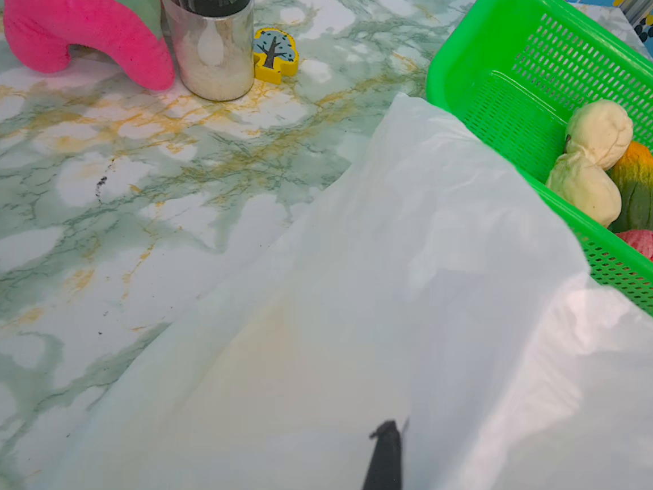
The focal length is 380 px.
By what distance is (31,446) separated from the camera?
0.850 ft

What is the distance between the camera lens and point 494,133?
0.42 m

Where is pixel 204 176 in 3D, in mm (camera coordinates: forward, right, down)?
(340, -98, -55)

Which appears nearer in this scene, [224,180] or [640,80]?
[224,180]

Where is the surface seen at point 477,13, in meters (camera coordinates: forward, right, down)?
(0.344, 0.148, -0.212)

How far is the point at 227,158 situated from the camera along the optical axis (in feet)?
1.15

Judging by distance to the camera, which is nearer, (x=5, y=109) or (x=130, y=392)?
(x=130, y=392)

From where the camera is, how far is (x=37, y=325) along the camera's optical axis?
28.3cm

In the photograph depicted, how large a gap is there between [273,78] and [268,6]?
0.349 feet

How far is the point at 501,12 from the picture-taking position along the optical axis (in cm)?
38.4

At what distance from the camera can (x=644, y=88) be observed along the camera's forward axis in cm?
37.7

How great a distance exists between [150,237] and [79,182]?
66mm

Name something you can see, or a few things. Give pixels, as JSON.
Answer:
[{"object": "plastic bag", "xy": [597, 355]}]

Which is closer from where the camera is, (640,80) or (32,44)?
(32,44)

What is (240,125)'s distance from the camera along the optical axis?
0.36 m

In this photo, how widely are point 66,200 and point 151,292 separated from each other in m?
0.09

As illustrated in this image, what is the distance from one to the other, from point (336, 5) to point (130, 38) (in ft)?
0.80

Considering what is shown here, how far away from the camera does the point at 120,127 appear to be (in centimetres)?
34.4
